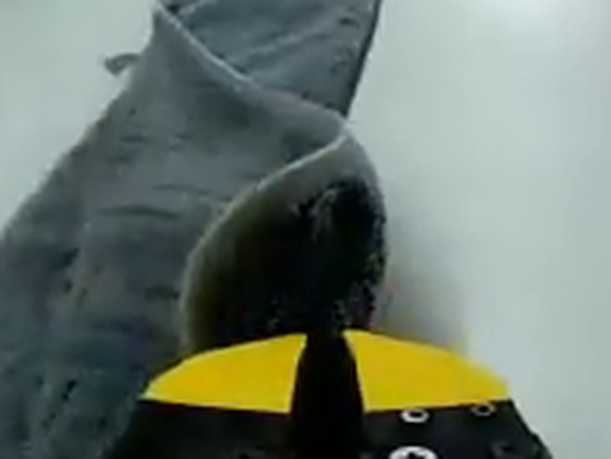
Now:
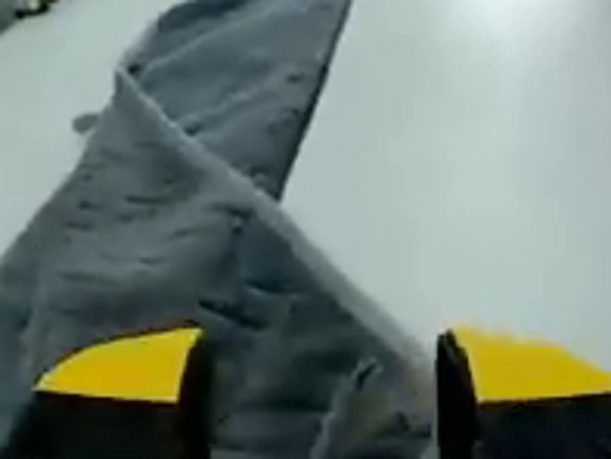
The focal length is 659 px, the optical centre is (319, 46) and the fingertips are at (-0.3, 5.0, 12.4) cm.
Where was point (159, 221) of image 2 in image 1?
[218, 157]
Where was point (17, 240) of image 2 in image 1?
[47, 179]
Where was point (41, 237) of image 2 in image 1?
[78, 176]
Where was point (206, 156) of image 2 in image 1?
[264, 93]
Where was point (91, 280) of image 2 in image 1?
[146, 214]
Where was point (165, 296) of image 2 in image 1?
[225, 233]
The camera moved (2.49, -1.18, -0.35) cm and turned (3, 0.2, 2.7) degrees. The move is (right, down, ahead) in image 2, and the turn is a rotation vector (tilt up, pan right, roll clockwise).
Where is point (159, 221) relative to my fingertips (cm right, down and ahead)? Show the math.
In image 1: (218, 157)
Lens distortion: too large to triangulate
Depth by eye: about 27.8 cm
Right of the camera: about -7.1 cm
Down from the camera: about 7.7 cm
Offset = (right, down, depth) - fingertips = (-7.1, 7.7, 27.8) - (-0.3, 5.0, 12.4) = (-6.8, 2.7, 15.4) cm
Between the fingers? no
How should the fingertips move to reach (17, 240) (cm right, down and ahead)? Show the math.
In image 1: (47, 179)
Lens distortion: too large to triangulate
Depth by eye: about 31.8 cm
Right of the camera: about -16.3 cm
Down from the camera: about 10.5 cm
Offset = (right, down, depth) - fingertips = (-16.3, 10.5, 31.8) - (-0.3, 5.0, 12.4) = (-16.0, 5.5, 19.4) cm
Between the fingers? no
